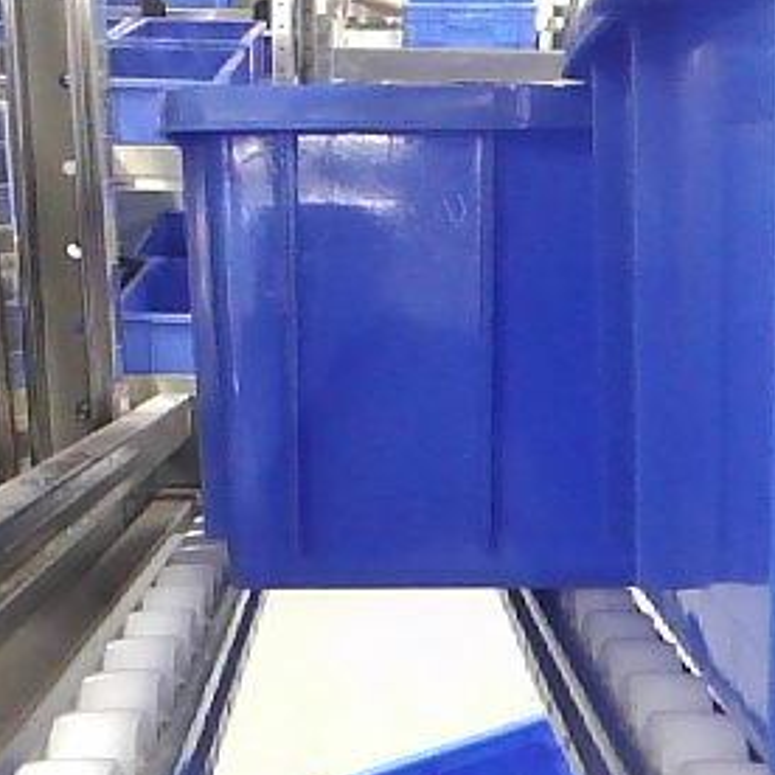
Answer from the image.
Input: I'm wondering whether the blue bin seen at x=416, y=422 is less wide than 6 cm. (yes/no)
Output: No.
